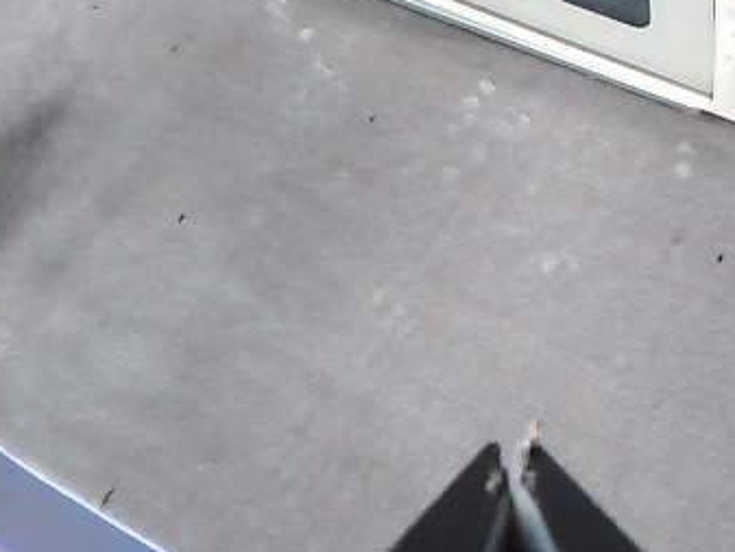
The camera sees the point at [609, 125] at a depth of 52.9cm.
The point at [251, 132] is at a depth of 59.9cm.
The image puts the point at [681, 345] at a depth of 46.5cm.
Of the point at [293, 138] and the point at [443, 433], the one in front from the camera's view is the point at [443, 433].
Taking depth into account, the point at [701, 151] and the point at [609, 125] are 5.3cm apart.
